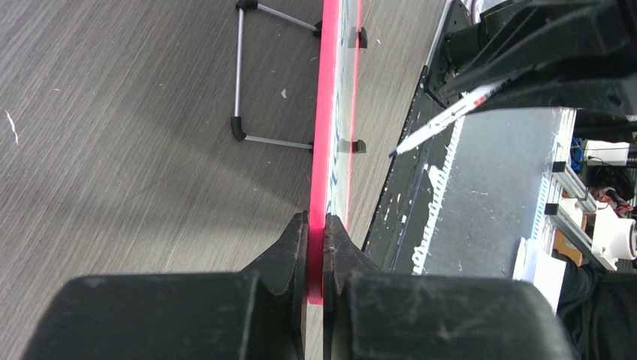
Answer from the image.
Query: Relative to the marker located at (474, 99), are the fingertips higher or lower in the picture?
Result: lower
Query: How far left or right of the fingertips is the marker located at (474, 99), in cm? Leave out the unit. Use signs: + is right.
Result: 10.9
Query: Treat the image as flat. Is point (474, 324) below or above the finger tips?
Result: below
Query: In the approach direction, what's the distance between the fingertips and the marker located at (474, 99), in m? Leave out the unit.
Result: 0.103
